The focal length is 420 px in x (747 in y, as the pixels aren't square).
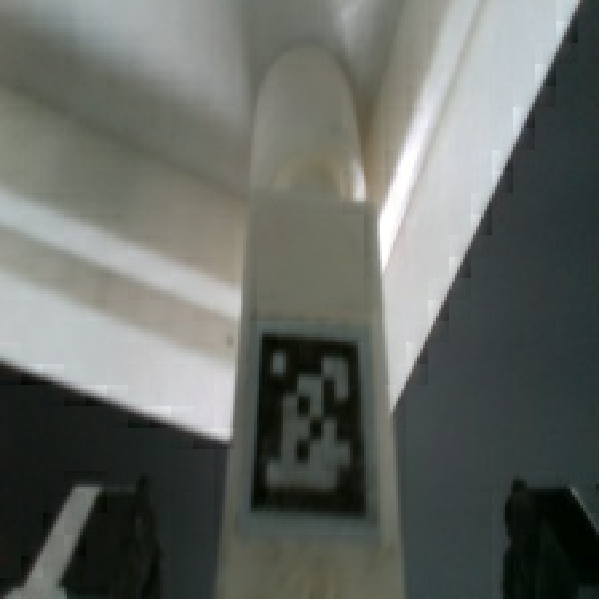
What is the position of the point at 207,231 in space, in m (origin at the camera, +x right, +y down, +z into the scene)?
(-0.030, -0.011, 0.130)

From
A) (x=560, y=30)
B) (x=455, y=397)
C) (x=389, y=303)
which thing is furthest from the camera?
(x=455, y=397)

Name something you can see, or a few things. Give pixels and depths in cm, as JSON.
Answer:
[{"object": "leg", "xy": [314, 295], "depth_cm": 8.9}]

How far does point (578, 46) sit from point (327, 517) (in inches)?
4.78

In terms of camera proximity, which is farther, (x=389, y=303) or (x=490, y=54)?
(x=389, y=303)

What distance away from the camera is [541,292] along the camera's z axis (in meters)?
0.170

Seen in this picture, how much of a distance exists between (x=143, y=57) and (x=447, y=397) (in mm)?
145

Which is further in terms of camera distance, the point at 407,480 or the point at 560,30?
the point at 407,480

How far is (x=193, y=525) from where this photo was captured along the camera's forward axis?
21.2 centimetres

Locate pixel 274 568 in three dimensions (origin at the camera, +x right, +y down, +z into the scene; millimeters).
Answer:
(-5, 25, 69)

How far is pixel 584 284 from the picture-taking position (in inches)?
6.68

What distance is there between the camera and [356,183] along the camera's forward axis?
0.363 ft

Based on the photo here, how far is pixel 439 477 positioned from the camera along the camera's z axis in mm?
210

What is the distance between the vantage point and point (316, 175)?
0.353 feet

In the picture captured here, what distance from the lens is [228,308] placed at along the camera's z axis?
0.414ft

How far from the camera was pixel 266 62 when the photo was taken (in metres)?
0.127

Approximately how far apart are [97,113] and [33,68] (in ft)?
0.060

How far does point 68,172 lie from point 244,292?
6.5 cm
